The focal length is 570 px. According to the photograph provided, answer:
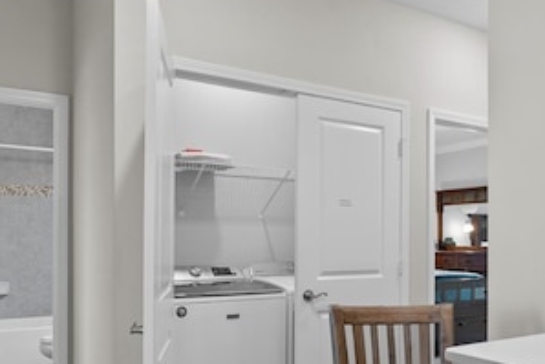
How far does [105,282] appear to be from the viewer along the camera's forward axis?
2.68 meters

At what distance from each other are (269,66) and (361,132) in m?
0.65

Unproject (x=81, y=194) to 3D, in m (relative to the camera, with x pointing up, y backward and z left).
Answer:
(-0.08, -3.21, 1.03)

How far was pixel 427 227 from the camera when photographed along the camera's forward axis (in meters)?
3.37

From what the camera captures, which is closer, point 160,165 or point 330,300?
point 160,165

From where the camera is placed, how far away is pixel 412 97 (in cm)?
348

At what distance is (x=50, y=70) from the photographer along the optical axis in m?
3.47

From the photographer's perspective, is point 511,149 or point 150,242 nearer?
point 150,242

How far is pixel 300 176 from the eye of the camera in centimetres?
301

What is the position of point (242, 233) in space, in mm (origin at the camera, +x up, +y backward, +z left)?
(-362, -3938, 199)

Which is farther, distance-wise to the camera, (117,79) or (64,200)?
(64,200)

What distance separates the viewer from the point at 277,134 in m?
4.16

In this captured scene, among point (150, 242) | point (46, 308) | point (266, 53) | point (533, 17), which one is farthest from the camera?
point (46, 308)

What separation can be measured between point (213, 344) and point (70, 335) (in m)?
1.03

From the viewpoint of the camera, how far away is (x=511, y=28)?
7.75ft

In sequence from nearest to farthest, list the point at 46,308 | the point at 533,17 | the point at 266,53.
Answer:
the point at 533,17 < the point at 266,53 < the point at 46,308

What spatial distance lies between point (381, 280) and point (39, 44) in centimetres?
235

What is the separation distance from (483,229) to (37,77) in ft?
17.4

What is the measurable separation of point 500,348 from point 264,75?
2.34 m

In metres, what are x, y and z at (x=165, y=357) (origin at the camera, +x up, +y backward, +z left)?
(-0.67, -2.14, 0.40)

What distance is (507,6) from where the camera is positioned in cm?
239

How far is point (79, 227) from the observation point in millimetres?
3232

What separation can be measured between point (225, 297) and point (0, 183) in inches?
133
